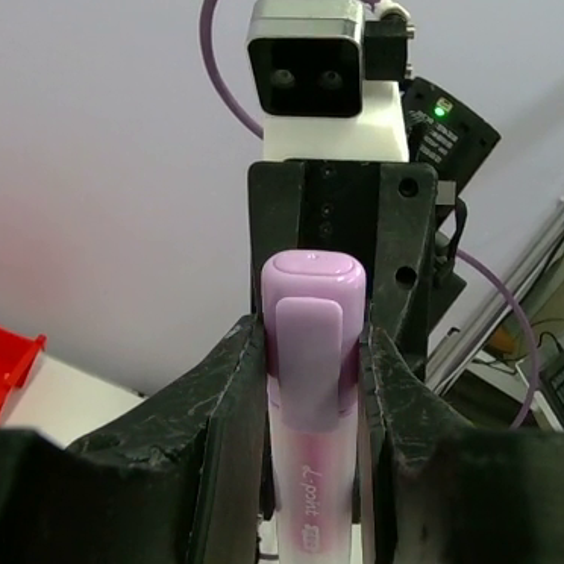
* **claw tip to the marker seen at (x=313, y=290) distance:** 2cm
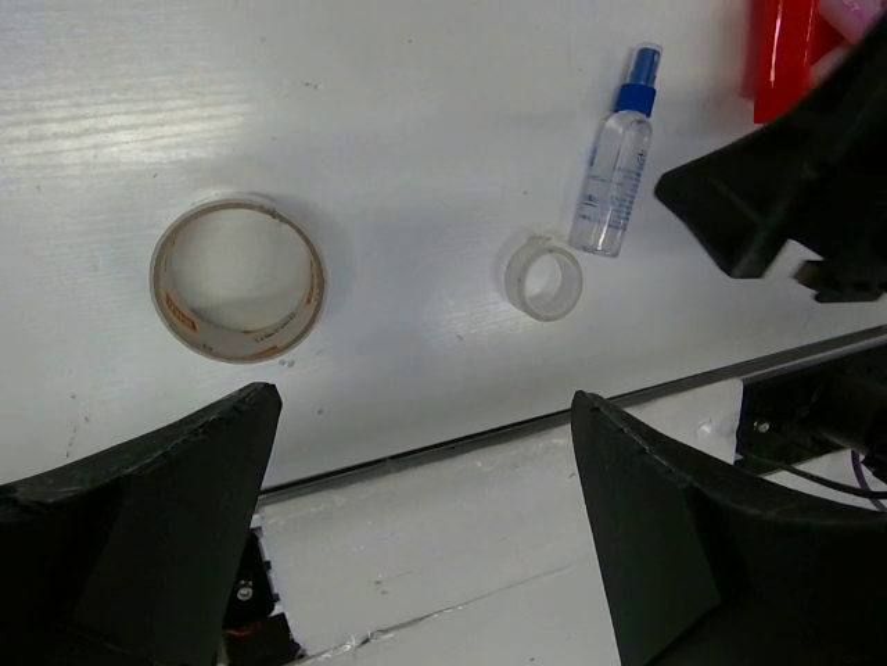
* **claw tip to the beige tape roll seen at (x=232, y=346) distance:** 18cm
